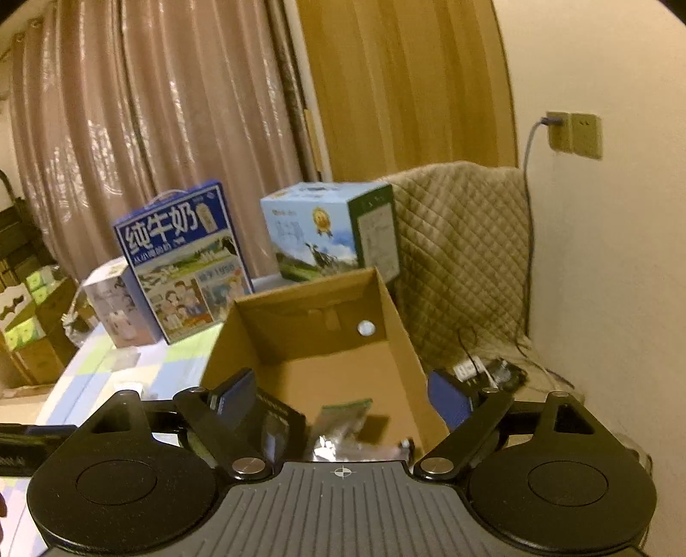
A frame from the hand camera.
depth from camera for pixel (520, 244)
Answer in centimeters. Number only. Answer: 74.2
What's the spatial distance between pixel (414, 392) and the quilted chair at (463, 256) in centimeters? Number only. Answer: 51.9
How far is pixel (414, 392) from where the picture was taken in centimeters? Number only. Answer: 32.2
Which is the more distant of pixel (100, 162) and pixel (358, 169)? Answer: pixel (100, 162)
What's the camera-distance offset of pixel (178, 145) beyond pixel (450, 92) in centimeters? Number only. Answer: 69.0
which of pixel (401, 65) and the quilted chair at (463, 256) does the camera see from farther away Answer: quilted chair at (463, 256)
